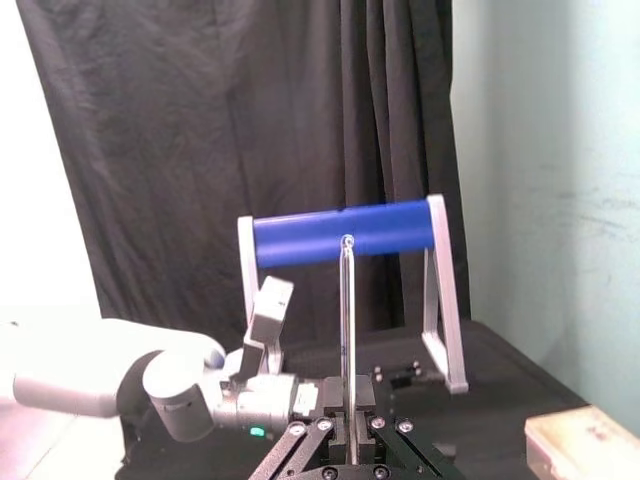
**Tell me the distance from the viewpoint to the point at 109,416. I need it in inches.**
15.9 inches

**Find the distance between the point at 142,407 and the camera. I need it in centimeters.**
43.8 centimeters

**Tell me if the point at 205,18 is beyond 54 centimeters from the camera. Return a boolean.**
True

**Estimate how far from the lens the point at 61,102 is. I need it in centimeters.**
134.0 centimeters

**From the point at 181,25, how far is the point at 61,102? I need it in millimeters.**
518 millimeters

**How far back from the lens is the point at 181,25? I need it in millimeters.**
1201 millimeters

